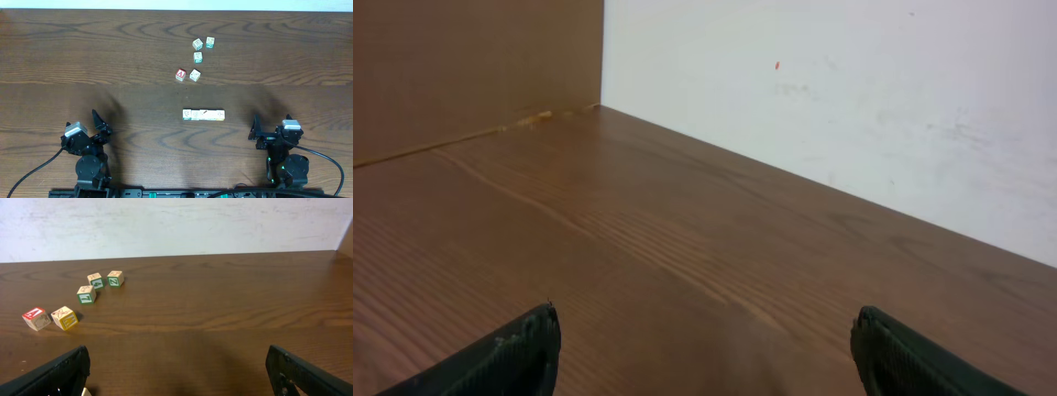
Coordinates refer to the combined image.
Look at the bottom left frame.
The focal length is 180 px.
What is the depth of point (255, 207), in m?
0.529
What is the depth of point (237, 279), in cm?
47.2
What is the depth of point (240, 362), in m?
0.273
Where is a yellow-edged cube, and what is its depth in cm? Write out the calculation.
Location: (65, 317)
Opposite edges: (59, 308), (70, 327)
Size in pixels = √((70 - 59)² + (327 - 308)²) = 22 px
Real size ≈ 4.1 cm
Depth = focal length · real size / size in pixels = 180 · 4.1 / 22 = 33.5 cm
